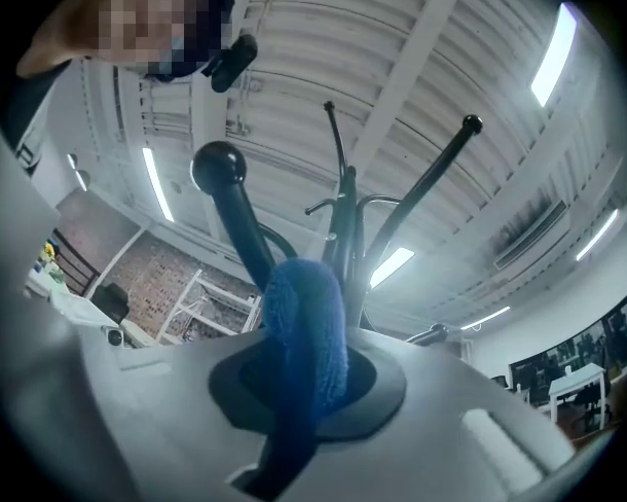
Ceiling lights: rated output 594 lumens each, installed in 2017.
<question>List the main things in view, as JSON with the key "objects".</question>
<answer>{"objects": ["fuzzy blue cloth-like item", "black stand with ball-tipped arms", "ceiling lights", "white ceiling", "brick wall", "white ladder-like frame", "white table", "person with blurred face"]}</answer>
<question>Could you estimate how far the point at (x=183, y=238) is from the camera? No need to be exact.</question>
<answer>Maybe 9 feet.</answer>
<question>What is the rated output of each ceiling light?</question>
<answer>594 lumens</answer>
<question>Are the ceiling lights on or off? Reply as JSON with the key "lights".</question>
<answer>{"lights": "on"}</answer>
<question>Which is nearer to us in this shot, the point at (x=257, y=210) or the pole at (x=346, y=223)?</question>
<answer>The pole at (x=346, y=223), I think.</answer>
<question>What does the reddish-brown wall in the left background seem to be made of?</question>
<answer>Brick</answer>
